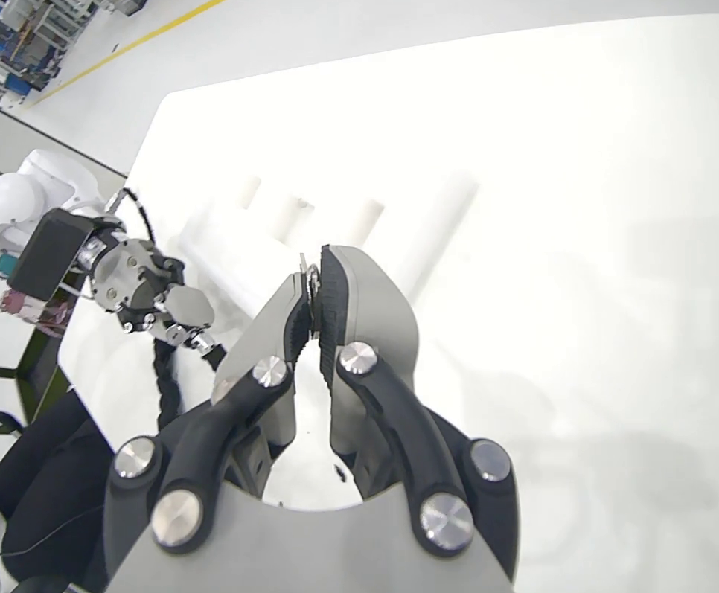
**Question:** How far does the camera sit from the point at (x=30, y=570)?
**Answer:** 55.5 cm

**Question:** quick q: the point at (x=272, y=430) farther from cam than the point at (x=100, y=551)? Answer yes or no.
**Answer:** no

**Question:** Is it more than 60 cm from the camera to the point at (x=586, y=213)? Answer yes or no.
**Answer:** no

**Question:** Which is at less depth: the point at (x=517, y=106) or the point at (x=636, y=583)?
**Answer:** the point at (x=636, y=583)

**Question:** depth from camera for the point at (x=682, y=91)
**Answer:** 23.2 cm

